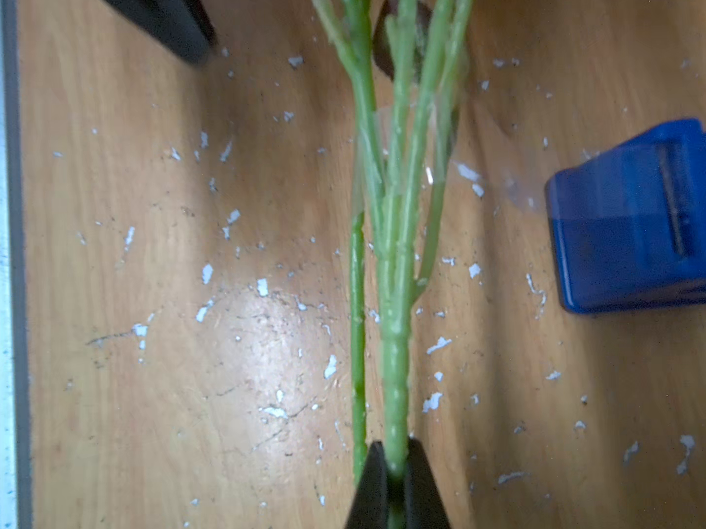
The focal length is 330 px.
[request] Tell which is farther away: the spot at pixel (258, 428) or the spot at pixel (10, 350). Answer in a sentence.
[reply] Of the spot at pixel (258, 428) and the spot at pixel (10, 350), the camera is farther from the spot at pixel (10, 350).
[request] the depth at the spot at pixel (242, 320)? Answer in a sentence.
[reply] The depth at the spot at pixel (242, 320) is 171 millimeters.
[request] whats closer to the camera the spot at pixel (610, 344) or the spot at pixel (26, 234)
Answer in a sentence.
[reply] When the spot at pixel (610, 344) and the spot at pixel (26, 234) are compared by distance to the camera, the closer is the spot at pixel (610, 344).
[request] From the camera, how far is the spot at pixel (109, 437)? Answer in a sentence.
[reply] The spot at pixel (109, 437) has a depth from the camera of 174 millimeters.
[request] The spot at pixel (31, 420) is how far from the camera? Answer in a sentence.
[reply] In camera coordinates, the spot at pixel (31, 420) has a depth of 183 millimeters.
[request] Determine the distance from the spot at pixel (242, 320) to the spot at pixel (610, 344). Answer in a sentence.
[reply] The distance of the spot at pixel (242, 320) from the spot at pixel (610, 344) is about 175 millimeters.
